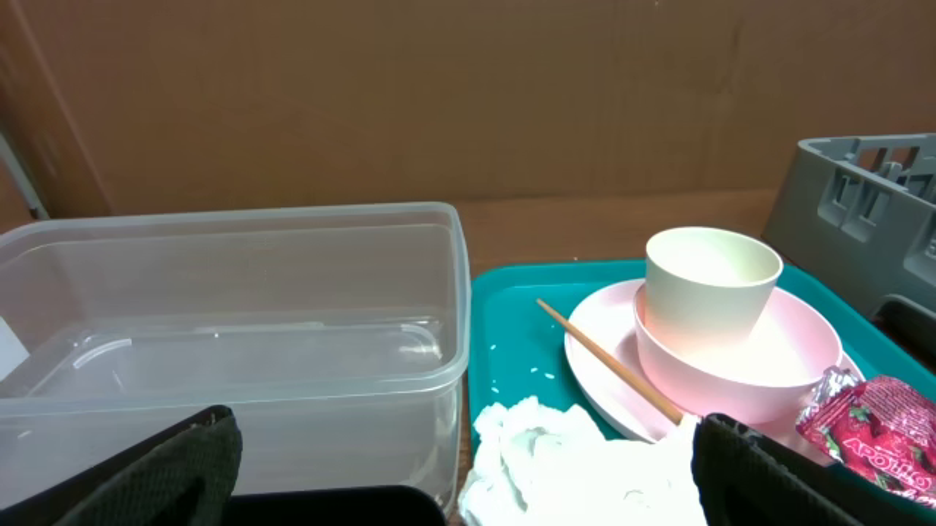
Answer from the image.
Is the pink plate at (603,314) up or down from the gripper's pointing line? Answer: down
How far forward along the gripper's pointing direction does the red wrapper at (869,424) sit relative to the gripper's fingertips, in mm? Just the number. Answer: 101
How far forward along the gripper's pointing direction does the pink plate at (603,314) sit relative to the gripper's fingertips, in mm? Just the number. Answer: 248
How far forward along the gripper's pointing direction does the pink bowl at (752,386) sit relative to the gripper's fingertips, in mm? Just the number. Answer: 128
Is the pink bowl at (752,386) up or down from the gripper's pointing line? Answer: down
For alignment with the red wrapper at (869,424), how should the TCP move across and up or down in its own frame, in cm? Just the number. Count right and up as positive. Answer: (19.6, -9.9)
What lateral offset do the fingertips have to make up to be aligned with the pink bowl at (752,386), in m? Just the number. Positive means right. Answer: 0.152
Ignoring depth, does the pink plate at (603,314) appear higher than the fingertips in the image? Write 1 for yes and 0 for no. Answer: 1
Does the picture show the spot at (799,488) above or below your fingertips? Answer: below
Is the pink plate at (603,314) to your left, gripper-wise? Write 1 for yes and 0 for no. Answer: 0
